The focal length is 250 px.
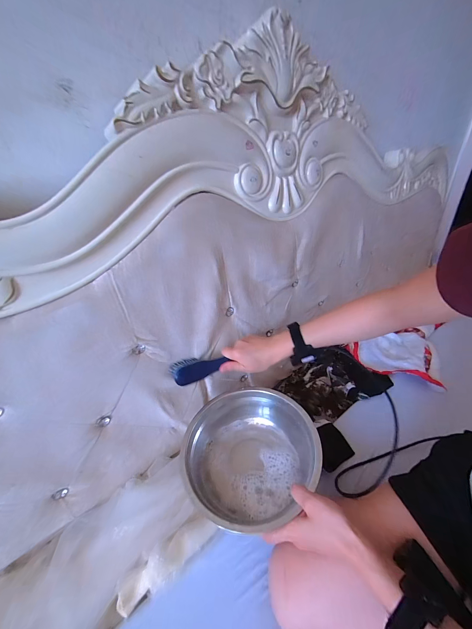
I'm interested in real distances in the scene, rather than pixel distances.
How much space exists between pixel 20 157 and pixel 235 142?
34.4 cm

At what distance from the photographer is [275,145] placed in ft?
1.74

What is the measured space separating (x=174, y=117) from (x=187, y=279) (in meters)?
0.26

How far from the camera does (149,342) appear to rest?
1.480ft

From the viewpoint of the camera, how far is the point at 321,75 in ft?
1.80

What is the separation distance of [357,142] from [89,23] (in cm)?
66.9

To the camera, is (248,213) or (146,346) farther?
(248,213)

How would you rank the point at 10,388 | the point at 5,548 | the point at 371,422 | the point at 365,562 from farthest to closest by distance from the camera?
the point at 371,422
the point at 5,548
the point at 10,388
the point at 365,562

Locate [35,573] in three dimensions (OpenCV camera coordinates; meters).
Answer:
(-0.309, 0.398, 0.386)

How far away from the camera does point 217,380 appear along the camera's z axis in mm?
572

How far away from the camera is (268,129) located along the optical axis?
0.51 m

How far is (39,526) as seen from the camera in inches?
16.13

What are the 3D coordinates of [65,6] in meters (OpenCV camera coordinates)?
(-0.227, -0.411, 0.335)

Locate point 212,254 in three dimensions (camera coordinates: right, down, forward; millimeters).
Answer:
(-45, -114, 477)

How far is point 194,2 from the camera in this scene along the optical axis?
1.384ft

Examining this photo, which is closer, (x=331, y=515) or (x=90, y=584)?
(x=331, y=515)

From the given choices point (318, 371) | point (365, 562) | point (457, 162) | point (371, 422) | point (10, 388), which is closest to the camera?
point (365, 562)

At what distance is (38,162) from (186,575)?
2.137 ft

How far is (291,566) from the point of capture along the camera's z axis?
324 millimetres

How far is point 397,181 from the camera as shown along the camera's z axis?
2.972ft

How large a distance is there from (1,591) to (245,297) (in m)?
0.62

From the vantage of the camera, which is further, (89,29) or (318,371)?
(318,371)

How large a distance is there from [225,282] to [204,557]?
462 mm
